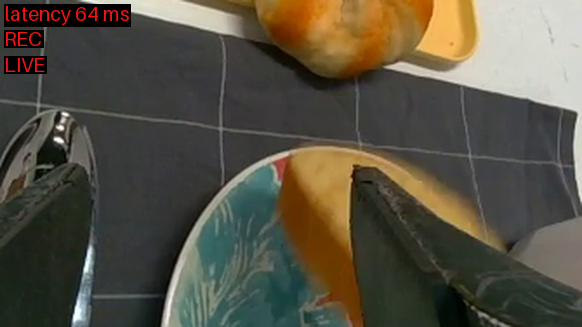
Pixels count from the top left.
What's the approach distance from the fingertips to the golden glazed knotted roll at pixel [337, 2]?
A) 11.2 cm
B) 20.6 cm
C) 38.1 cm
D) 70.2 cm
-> B) 20.6 cm
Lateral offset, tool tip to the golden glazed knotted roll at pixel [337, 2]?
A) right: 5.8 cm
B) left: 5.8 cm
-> A) right: 5.8 cm
